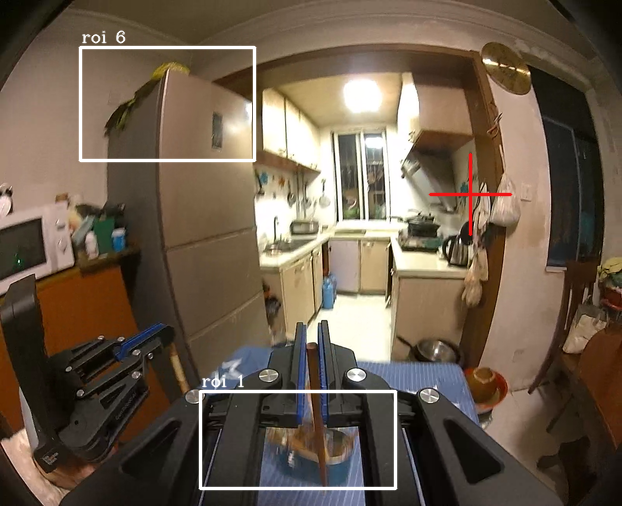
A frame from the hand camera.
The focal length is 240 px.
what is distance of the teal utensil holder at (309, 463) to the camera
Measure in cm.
28.9 centimetres
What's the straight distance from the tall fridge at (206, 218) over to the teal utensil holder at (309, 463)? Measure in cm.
87.9 centimetres
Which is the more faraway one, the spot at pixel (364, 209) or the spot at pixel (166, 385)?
the spot at pixel (364, 209)
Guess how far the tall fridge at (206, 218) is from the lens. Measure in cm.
87.9 centimetres
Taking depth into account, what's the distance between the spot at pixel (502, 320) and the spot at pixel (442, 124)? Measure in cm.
122.0 centimetres
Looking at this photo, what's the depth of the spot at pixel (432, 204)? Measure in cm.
220.8 centimetres
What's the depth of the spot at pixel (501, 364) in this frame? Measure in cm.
106.6 centimetres
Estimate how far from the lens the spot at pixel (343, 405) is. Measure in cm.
6.7 centimetres
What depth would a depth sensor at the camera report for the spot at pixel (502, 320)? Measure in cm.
101.2 centimetres
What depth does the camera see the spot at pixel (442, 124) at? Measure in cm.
111.3 centimetres
